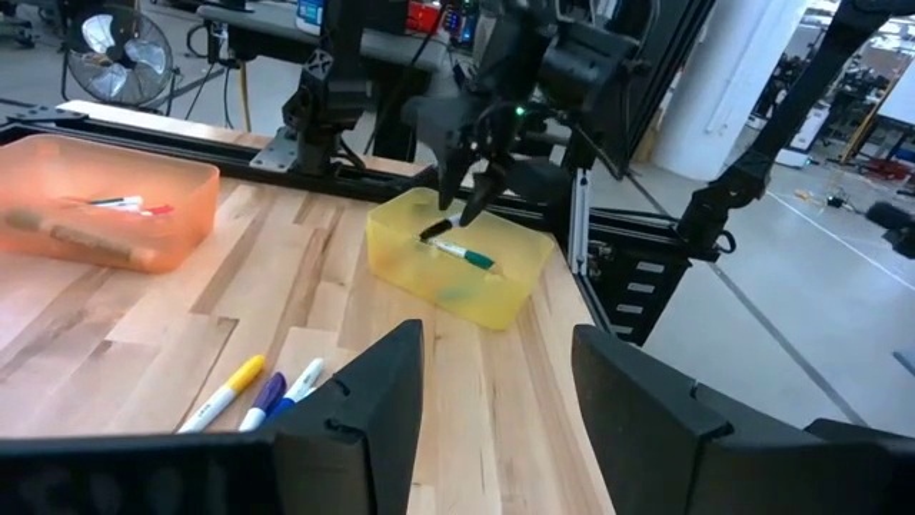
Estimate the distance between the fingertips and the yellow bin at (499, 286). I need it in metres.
0.347 metres
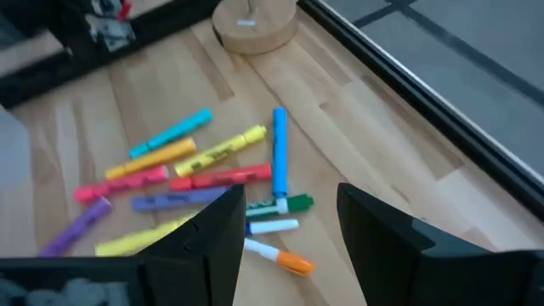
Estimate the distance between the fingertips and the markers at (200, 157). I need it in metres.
0.251 metres
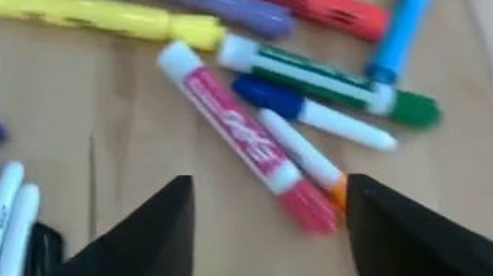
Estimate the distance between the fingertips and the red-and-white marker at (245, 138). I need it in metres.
0.124 metres
